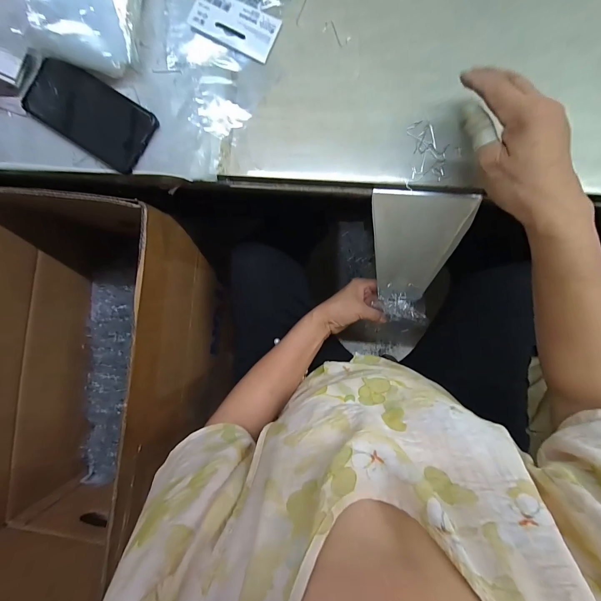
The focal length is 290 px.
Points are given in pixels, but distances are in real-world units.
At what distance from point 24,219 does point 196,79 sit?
1.494 feet

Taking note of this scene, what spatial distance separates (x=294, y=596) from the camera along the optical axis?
159 millimetres

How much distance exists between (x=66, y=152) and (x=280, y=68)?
0.937 feet

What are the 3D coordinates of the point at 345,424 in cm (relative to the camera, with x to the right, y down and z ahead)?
(4.1, 11.4, 27.0)

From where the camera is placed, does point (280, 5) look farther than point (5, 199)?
No

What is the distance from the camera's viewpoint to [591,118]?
1.014 feet

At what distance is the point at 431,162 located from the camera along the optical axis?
0.322 metres

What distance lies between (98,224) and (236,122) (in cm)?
46.1

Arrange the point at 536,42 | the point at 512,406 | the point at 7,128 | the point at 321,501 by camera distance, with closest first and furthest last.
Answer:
1. the point at 321,501
2. the point at 536,42
3. the point at 7,128
4. the point at 512,406

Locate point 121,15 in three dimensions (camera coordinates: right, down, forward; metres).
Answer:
(-0.205, -0.325, 0.334)

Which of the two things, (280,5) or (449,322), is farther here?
(449,322)

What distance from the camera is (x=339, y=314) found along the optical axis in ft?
1.416

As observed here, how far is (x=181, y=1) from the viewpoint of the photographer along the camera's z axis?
34.7 centimetres

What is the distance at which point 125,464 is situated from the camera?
38.0 centimetres

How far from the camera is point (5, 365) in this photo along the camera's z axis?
0.529 metres

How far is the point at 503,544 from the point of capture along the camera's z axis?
182mm

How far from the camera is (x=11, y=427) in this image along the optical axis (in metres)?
0.552

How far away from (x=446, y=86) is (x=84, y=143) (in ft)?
1.416

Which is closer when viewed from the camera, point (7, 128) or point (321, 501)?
point (321, 501)

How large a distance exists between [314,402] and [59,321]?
0.624 metres

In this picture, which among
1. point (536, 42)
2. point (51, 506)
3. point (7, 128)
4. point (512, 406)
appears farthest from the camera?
point (51, 506)

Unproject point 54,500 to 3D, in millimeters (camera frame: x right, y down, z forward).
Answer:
(-524, 427, 623)

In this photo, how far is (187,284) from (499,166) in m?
0.453
